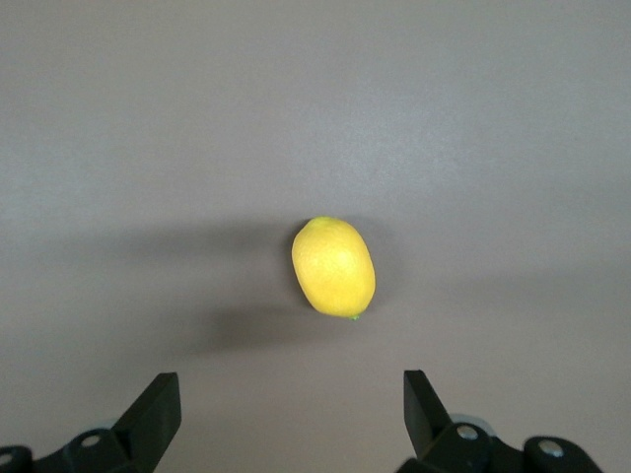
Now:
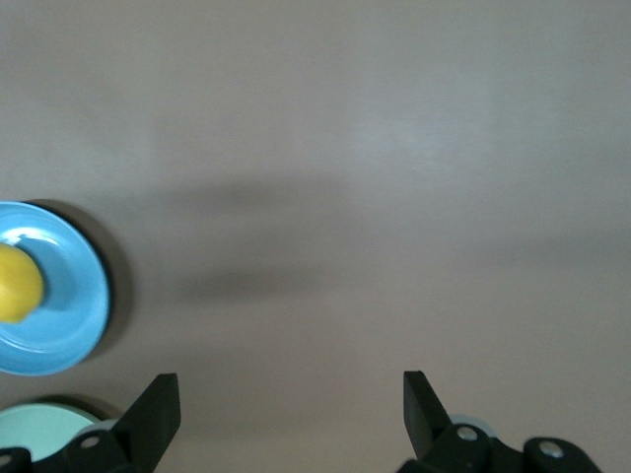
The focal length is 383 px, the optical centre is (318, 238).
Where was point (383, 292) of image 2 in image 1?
[240, 268]
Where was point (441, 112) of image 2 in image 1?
[297, 39]
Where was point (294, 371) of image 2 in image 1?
[136, 375]
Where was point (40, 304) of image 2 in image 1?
out of view
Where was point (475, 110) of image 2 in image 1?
[339, 36]
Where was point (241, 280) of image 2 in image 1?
[61, 256]
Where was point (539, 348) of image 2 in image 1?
[441, 336]
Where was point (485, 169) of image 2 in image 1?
[356, 109]
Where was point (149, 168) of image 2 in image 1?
out of view
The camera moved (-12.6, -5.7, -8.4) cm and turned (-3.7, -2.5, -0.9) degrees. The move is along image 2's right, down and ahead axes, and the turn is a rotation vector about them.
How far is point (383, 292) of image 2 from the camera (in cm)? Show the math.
Same point in image 1: (240, 268)
Lens distortion: small
Corrected for the turn = (240, 268) rotated by (3.7, 2.5, 0.9) degrees = (257, 242)
Disparity in x = 257 - 383 = -126 px
Pixels from centre = 257 - 318 = -61 px
Depth = (focal length · move right - pixels from centre · move ahead) / disparity = (383 · (-12.6) - (-61) · (-8.4)) / (-126) = (-4825.8 - 512.4) / (-126) = -5338.2 / (-126) = 42.4 cm
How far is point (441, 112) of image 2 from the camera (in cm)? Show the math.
Same point in image 1: (297, 39)
Lens distortion: small
Corrected for the turn = (297, 39) rotated by (3.7, 2.5, 0.9) degrees = (317, 7)
Disparity in x = 317 - 441 = -124 px
Pixels from centre = 317 - 318 = -1 px
Depth = (focal length · move right - pixels from centre · move ahead) / disparity = (383 · (-12.6) - (-1) · (-8.4)) / (-124) = (-4825.8 - 8.4) / (-124) = -4834.2 / (-124) = 39.0 cm
